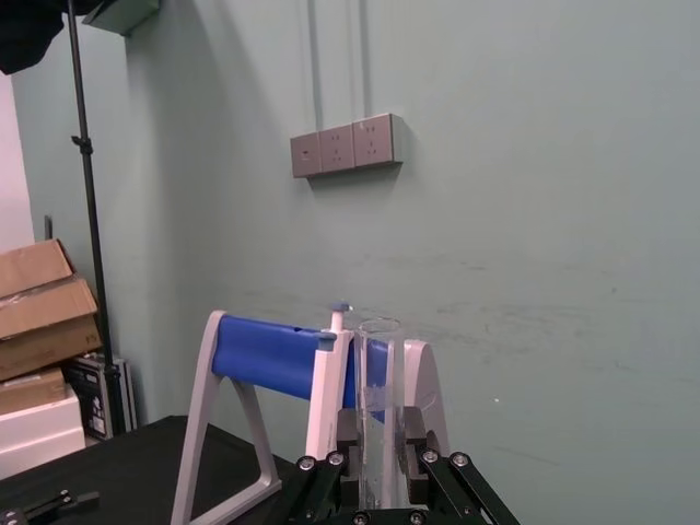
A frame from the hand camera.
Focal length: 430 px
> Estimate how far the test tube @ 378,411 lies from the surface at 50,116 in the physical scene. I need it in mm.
about 2427 mm
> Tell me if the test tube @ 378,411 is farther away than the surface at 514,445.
no
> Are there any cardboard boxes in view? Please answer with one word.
Yes
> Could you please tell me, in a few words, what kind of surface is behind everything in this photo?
A pale grey-green wall
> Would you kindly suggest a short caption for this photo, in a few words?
Robot gripper holding a clear tube
